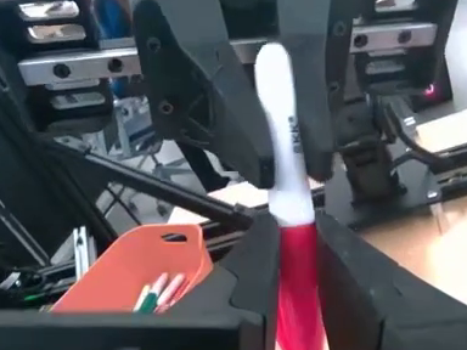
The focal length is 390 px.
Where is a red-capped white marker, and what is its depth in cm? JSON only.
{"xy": [299, 320], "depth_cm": 10.4}
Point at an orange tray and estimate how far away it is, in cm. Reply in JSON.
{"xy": [145, 254], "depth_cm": 51.9}
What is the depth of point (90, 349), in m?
0.03
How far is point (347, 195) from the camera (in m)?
0.51
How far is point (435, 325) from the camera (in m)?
0.05
